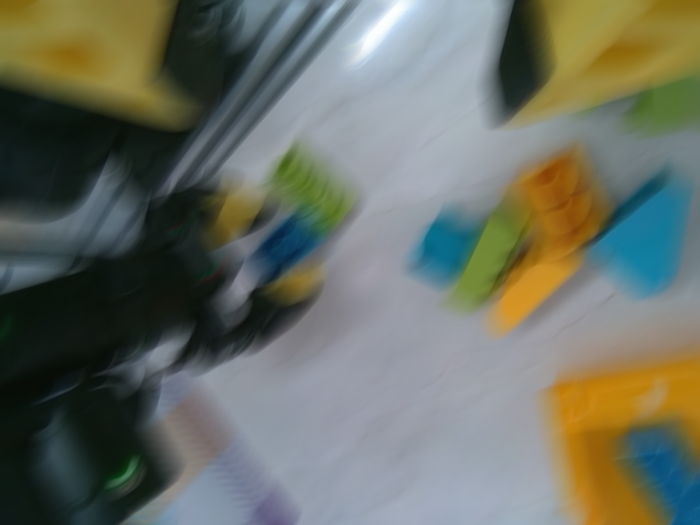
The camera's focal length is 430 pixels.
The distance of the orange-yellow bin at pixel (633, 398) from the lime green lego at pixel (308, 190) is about 24.6 centimetres.
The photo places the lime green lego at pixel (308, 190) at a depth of 32.2 centimetres.
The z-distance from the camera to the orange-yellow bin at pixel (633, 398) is 23.8 centimetres.
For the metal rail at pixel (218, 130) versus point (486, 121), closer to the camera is point (486, 121).
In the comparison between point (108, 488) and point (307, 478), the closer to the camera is point (108, 488).
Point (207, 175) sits 37.7 centimetres from the camera.
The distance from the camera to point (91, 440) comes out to 18.5 centimetres.
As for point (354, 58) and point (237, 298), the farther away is point (237, 298).
